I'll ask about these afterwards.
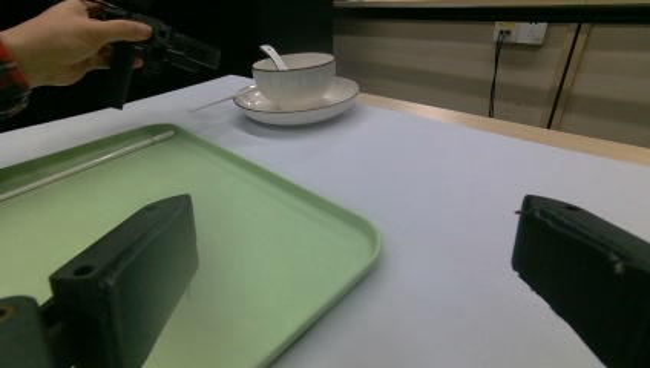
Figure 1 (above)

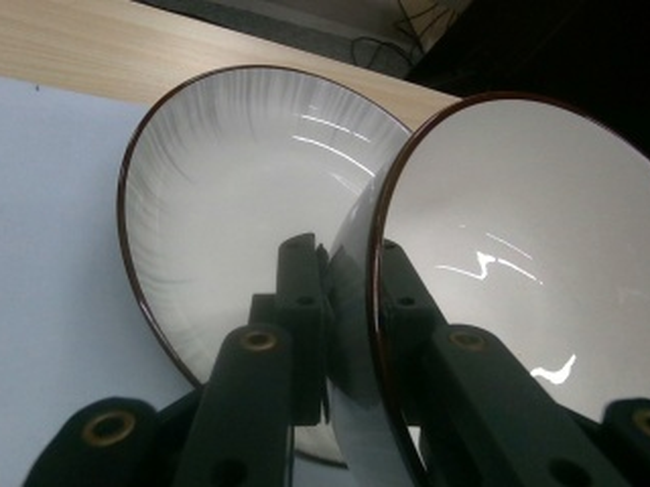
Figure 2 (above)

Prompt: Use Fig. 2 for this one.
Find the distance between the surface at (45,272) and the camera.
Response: 0.146 meters from the camera.

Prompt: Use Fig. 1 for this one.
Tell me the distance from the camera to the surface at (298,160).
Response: Approximately 0.359 meters.

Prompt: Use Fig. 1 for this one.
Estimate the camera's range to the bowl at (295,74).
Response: The camera is 0.410 meters from the bowl at (295,74).

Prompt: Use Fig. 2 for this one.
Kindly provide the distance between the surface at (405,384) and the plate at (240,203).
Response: It comes to 0.139 meters.

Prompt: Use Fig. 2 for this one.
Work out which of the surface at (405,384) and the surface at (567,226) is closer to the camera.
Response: The surface at (405,384) is in front.

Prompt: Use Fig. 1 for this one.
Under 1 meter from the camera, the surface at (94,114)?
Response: Yes

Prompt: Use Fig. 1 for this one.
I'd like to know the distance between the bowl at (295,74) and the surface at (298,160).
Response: My estimate is 0.121 meters.

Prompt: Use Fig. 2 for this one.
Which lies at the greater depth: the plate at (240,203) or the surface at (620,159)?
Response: the plate at (240,203)

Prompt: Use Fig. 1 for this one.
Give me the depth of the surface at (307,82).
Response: The surface at (307,82) sits about 0.421 meters away.

